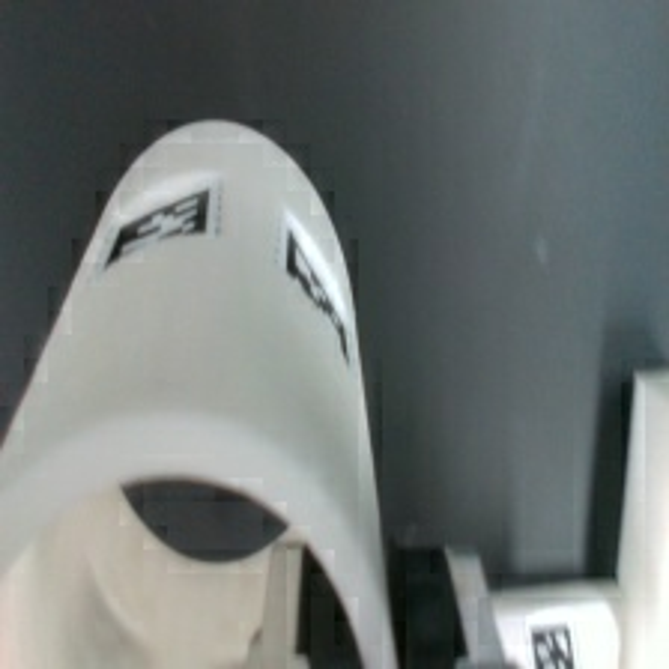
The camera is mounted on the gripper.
Checking: how far is pixel (120, 85) from my camera right now?
[a] 181 millimeters
[b] 461 millimeters
[c] 289 millimeters
-> [a]
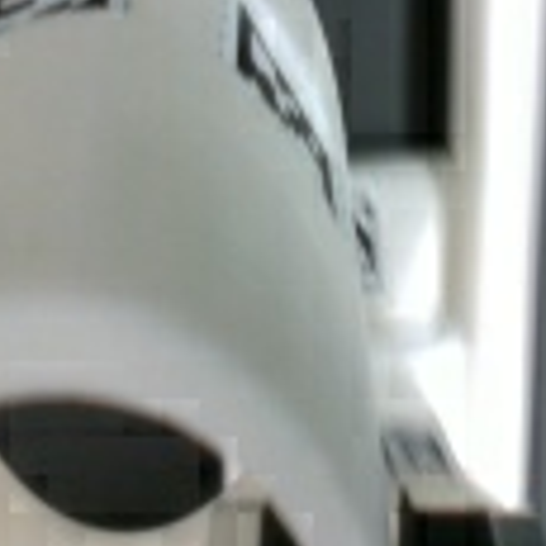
Checking: how far is pixel (424, 16) from my camera right now?
[a] 273 millimeters
[b] 163 millimeters
-> [a]
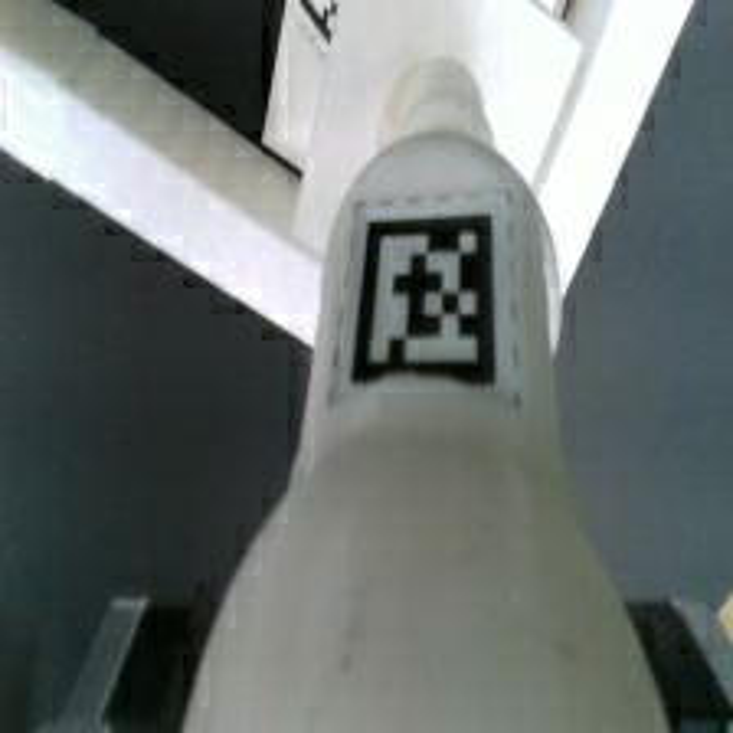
Checking: how far is pixel (587, 463) from my camera right now?
[a] 252 millimeters
[b] 534 millimeters
-> [a]
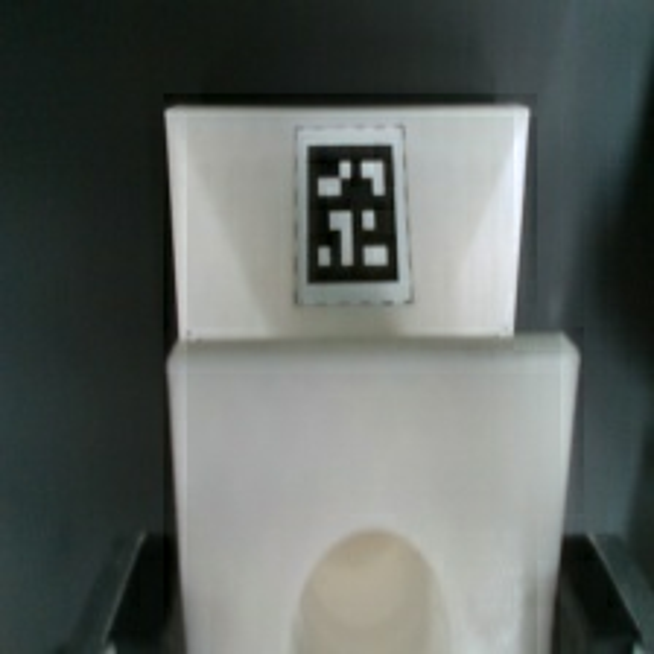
Checking: how far is pixel (594, 112) from my camera right now?
[a] 131 millimeters
[b] 319 millimeters
[c] 204 millimeters
-> [a]
